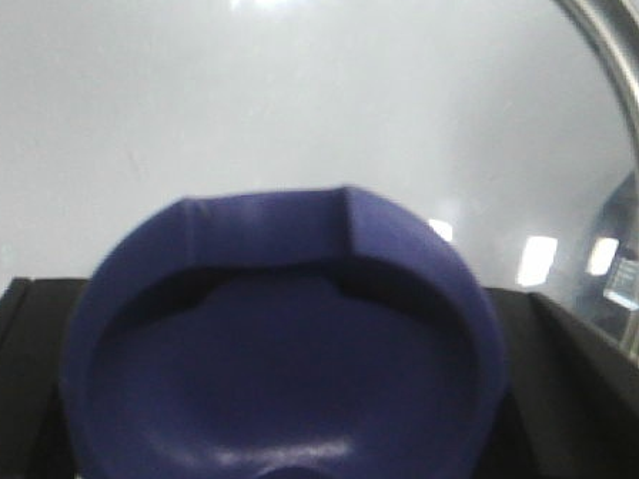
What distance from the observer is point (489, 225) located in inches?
10.80

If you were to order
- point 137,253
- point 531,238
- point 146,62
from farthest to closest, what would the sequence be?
point 531,238, point 146,62, point 137,253

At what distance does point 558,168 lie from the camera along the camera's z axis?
27.4 cm

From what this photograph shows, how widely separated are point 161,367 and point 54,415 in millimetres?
14

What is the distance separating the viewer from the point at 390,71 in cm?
26.4

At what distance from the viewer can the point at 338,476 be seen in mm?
86

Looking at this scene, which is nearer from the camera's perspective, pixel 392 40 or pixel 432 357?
pixel 432 357

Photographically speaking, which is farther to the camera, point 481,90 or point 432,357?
point 481,90

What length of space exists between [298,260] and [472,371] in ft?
0.08

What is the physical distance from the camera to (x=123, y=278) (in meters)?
0.07

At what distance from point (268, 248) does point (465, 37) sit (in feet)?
0.70

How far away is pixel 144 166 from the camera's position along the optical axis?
259 mm

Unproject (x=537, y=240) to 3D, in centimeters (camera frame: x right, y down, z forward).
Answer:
(8.3, 0.0, 27.7)

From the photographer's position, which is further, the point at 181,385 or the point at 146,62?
the point at 146,62

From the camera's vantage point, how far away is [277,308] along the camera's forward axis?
0.267 feet

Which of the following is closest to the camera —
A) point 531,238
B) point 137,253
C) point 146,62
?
point 137,253

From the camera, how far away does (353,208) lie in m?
0.08

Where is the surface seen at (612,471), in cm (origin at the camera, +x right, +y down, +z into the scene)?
(3.2, 2.6, 8.4)

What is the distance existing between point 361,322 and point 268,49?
7.69 inches

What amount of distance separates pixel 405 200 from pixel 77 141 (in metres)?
0.13

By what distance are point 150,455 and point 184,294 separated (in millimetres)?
20

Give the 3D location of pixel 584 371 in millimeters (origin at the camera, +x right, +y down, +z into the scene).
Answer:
(32, 16, 91)

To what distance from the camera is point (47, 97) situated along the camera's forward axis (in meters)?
0.25
